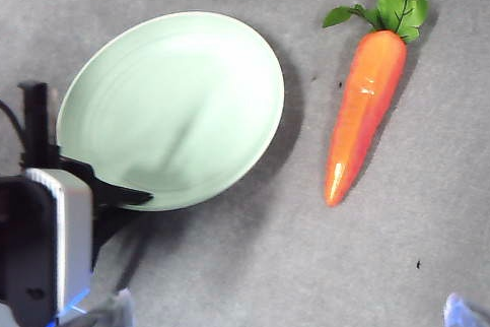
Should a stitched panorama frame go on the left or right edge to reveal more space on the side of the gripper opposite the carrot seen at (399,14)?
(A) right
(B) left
B
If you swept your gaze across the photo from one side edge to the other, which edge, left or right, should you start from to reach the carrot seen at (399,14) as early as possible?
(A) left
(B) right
B
